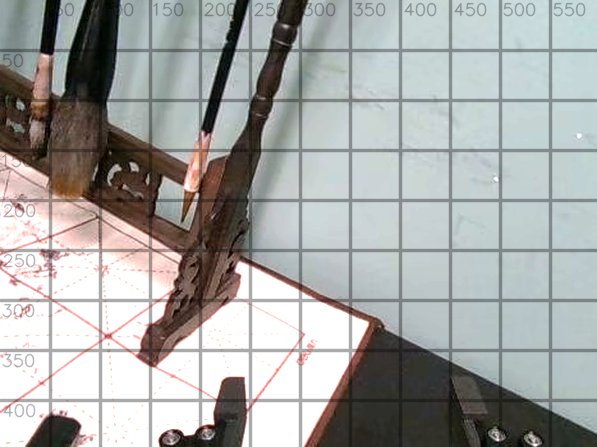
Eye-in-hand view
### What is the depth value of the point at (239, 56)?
~40.5 centimeters

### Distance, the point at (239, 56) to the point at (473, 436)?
~34.2 centimeters

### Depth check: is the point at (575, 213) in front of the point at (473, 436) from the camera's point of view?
no

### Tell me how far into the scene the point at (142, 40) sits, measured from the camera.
~42.7 centimeters

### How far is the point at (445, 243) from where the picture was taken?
~39.3 centimeters

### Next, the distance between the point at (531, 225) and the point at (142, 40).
~34.5 centimeters

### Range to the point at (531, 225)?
~36.7 centimeters

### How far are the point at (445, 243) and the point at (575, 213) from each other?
~9.6 centimeters

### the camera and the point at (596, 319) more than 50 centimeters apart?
no

